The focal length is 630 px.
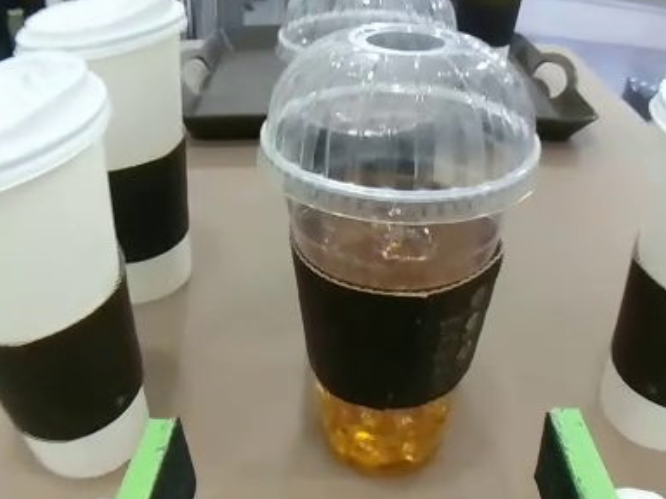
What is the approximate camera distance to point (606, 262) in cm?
38.8

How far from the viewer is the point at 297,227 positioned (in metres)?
0.199

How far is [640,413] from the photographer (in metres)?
0.259

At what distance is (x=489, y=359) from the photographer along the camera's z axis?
0.319 metres

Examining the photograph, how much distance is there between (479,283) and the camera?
0.201 metres

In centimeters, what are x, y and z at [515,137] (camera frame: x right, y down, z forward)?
(5.3, -3.3, 17.5)

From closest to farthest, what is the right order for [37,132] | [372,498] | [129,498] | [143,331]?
1. [129,498]
2. [37,132]
3. [372,498]
4. [143,331]

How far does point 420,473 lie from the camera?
26.2 cm

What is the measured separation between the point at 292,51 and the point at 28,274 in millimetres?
160

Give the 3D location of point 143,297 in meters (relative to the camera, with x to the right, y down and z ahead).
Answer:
(-0.112, 0.028, 0.357)

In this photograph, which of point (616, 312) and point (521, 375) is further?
point (616, 312)

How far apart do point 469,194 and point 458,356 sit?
7.7 cm

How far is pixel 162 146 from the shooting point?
0.311 meters

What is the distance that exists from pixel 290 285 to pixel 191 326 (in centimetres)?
6.5

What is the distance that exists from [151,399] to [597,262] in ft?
0.939

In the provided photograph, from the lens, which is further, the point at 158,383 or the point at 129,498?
the point at 158,383

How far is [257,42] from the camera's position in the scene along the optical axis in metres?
0.729

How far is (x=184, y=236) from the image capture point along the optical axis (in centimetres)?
35.9

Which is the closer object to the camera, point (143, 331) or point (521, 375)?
point (521, 375)

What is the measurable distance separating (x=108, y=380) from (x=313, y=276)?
0.098 meters

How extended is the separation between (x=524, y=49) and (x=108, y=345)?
0.645 metres

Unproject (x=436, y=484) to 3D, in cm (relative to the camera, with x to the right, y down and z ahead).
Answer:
(4.4, 10.2, 25.6)

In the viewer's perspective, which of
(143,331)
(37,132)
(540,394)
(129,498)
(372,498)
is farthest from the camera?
(143,331)
